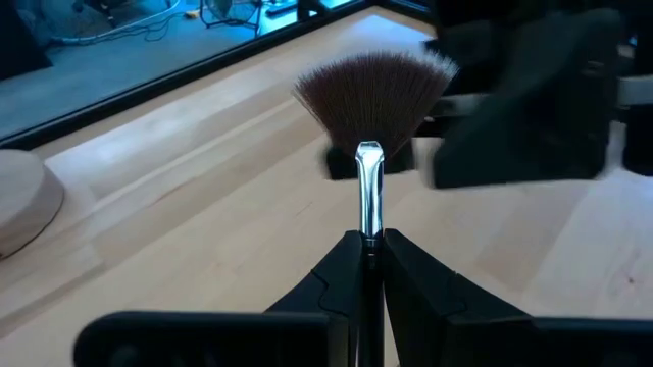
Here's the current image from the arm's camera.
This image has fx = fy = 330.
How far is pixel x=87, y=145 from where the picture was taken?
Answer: 41.3 cm
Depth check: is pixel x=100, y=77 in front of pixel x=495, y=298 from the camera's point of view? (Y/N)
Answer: N
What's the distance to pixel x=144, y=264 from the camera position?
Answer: 30.4 cm
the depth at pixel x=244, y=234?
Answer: 32.8 cm
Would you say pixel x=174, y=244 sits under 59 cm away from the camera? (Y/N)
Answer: Y
